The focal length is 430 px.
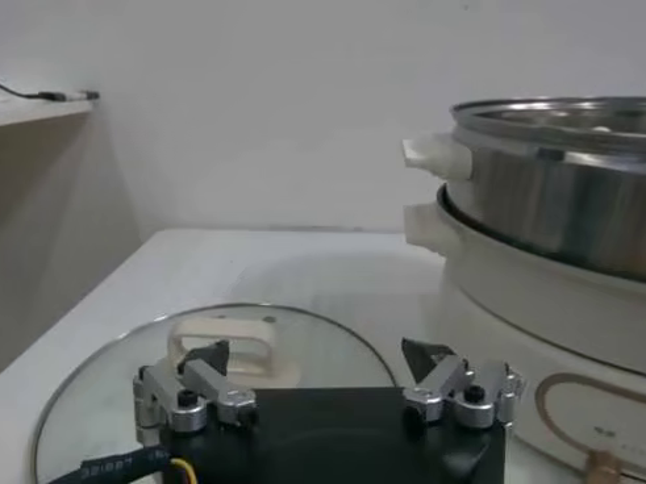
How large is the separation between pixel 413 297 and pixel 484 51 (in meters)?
0.359

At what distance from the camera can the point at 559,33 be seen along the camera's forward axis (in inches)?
23.39

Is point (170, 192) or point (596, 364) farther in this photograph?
point (170, 192)

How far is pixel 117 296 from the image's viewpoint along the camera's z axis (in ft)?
1.639

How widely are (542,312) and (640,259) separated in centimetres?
6.3

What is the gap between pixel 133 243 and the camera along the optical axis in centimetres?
73.9

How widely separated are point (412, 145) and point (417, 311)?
0.696 feet

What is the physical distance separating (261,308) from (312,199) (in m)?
0.272

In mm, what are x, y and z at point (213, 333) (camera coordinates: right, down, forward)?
(-82, 68, 317)

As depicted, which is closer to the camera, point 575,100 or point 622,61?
point 575,100

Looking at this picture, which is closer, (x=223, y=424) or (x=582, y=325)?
(x=223, y=424)

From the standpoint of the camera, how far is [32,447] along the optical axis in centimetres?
29.4

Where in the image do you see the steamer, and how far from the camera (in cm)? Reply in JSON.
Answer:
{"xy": [580, 197], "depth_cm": 23.7}

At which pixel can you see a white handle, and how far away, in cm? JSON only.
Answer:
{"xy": [225, 326], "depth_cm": 32.3}

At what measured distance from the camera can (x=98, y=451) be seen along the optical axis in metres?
0.295

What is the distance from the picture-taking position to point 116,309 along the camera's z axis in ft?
1.557

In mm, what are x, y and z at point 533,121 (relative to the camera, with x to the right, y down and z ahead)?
(206, -118, 438)

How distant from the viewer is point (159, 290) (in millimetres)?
519

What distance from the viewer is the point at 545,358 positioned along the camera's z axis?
0.278 meters
